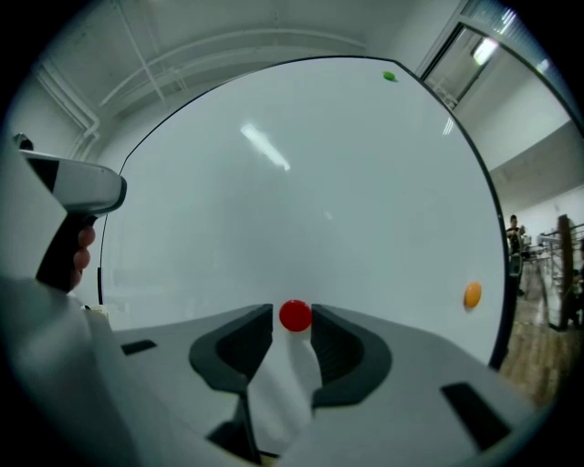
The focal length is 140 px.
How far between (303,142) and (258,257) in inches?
5.62

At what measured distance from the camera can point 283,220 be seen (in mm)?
135

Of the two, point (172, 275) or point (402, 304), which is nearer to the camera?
point (402, 304)

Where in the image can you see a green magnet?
[390,77]

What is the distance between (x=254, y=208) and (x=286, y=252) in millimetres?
60

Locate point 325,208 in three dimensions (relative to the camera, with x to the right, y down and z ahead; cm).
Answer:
(3.1, -2.5, 12.9)

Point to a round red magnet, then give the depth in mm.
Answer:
(294, 316), 96 mm

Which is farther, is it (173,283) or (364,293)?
(173,283)

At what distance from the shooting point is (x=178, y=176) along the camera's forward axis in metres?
0.188

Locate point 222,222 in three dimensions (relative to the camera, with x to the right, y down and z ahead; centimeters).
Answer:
(-8.2, -1.5, 14.9)

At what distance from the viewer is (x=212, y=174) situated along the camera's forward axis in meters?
0.168

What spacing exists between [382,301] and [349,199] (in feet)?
0.328

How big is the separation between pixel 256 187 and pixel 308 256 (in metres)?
0.095

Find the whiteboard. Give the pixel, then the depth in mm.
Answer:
[301,183], 138 mm

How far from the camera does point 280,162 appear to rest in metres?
0.148

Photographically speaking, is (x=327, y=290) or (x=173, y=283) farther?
(x=173, y=283)

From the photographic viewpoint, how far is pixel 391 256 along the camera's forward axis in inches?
4.26

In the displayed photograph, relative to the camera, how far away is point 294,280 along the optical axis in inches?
4.82

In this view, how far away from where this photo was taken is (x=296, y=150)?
14.8 cm

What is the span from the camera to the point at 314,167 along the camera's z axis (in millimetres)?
139

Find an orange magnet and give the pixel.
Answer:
(472, 295)
